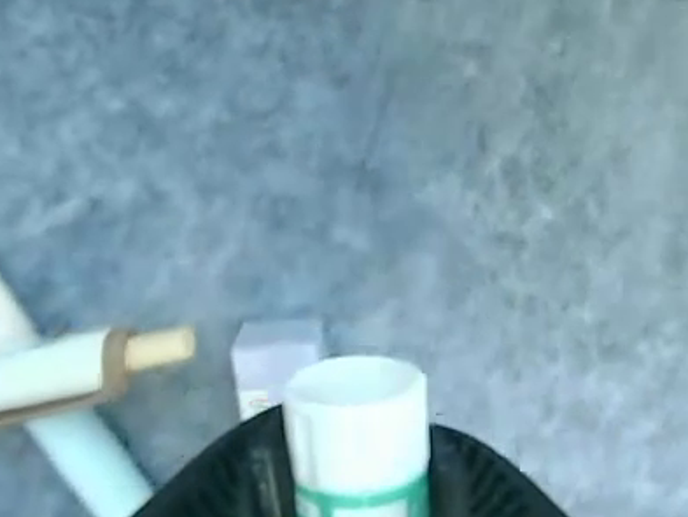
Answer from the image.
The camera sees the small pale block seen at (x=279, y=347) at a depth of 14.5 centimetres.
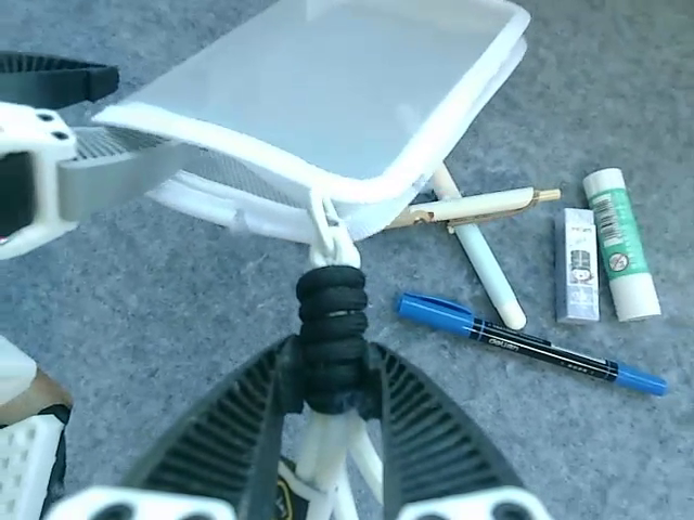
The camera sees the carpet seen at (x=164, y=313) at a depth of 26.4 centimetres.
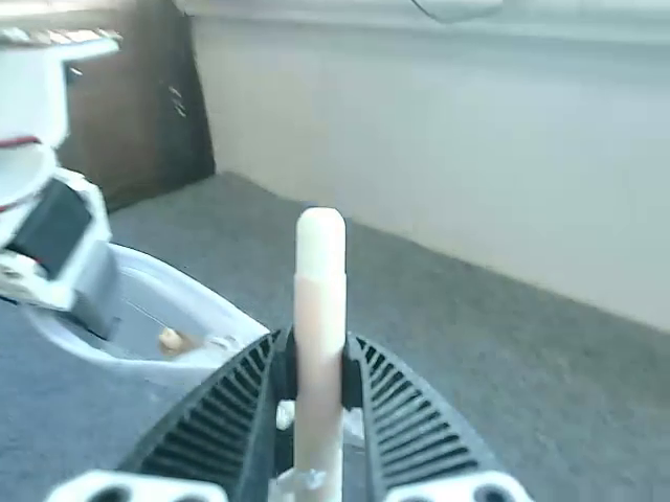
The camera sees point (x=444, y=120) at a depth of 48.5 centimetres.
